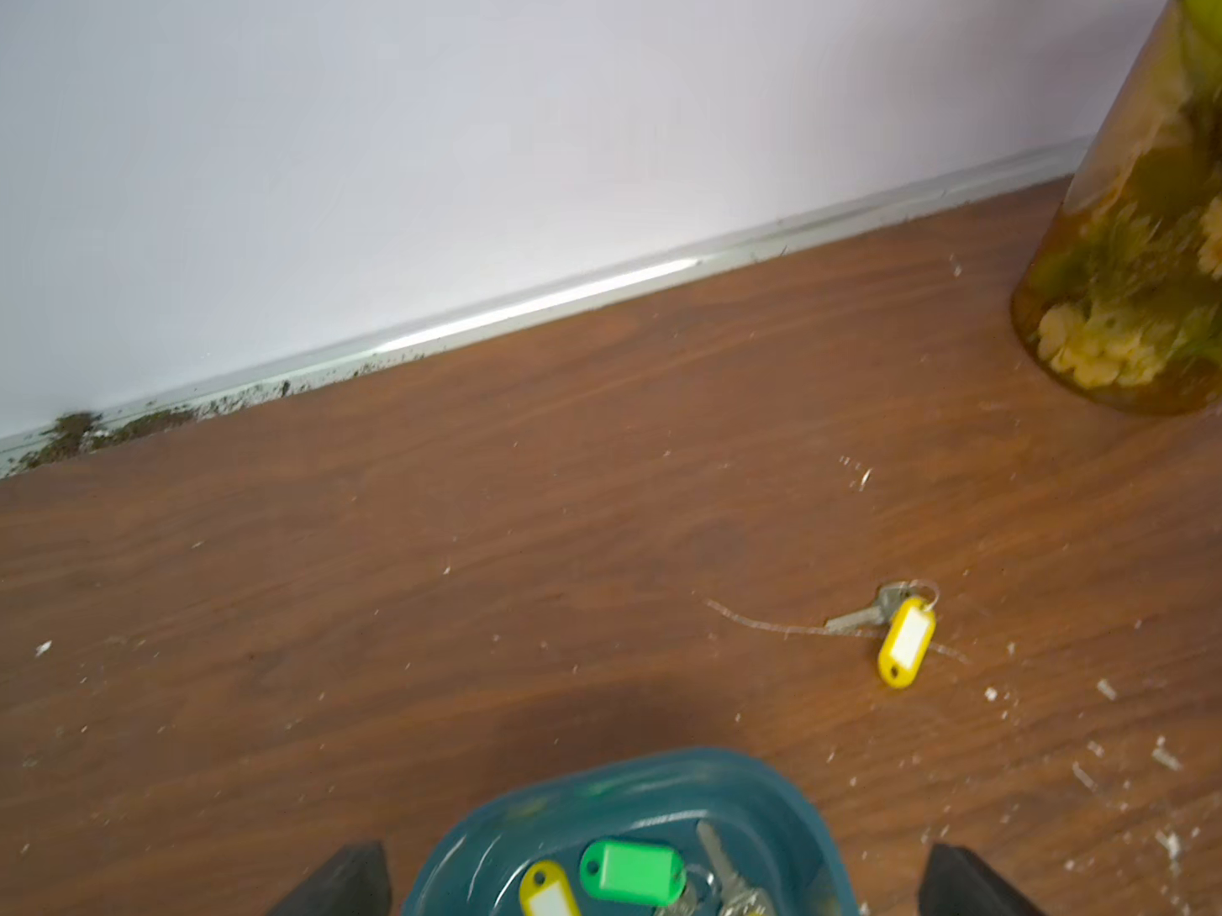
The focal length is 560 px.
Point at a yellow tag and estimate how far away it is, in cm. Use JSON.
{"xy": [907, 643], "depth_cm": 29.1}
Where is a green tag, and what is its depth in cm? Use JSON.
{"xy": [633, 874], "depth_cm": 25.2}
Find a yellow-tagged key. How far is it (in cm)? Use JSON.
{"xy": [549, 905], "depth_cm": 24.0}
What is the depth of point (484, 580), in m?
0.328
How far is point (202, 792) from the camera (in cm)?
28.7
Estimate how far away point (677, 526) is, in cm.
33.6
